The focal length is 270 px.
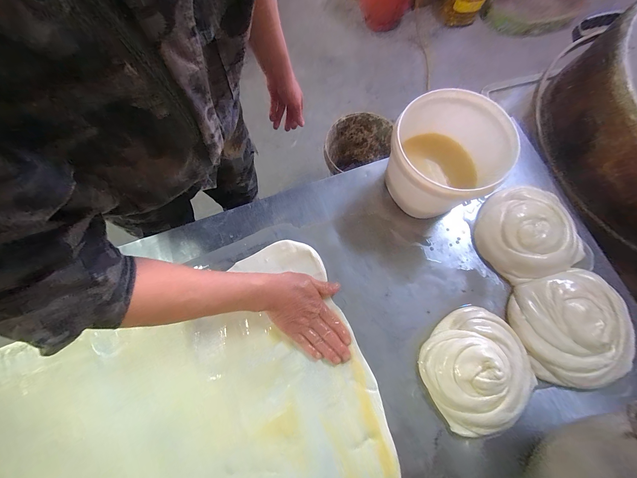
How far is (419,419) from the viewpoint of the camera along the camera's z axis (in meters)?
0.46

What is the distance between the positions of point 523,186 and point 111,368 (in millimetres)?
876

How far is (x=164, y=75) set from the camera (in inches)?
7.91

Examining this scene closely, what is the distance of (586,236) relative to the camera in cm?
52.3

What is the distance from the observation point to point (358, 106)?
1.67m

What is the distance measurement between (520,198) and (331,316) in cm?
43.8

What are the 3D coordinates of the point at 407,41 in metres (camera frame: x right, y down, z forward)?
(0.558, -1.237, 1.679)

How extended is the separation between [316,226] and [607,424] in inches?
19.24

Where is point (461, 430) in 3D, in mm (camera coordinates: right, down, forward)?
(235, 313, 439)

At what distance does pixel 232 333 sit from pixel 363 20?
81.29 inches

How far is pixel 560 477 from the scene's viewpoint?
0.36 m

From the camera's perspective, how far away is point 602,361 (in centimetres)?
44.8

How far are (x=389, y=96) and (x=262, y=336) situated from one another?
166.5cm

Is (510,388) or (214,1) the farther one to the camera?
(510,388)

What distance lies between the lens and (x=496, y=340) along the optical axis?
0.45m

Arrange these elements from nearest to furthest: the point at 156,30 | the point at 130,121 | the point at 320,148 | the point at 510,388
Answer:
the point at 156,30
the point at 130,121
the point at 510,388
the point at 320,148

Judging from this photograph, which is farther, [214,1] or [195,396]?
[195,396]

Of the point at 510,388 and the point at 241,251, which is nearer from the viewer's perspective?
the point at 510,388

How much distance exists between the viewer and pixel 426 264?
1.710 feet

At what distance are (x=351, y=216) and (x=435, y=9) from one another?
1.84 m

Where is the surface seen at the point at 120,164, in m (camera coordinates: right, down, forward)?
(-0.210, -0.079, 0.284)

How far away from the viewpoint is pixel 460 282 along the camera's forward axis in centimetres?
51.1

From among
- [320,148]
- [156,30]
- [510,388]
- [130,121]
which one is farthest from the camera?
[320,148]
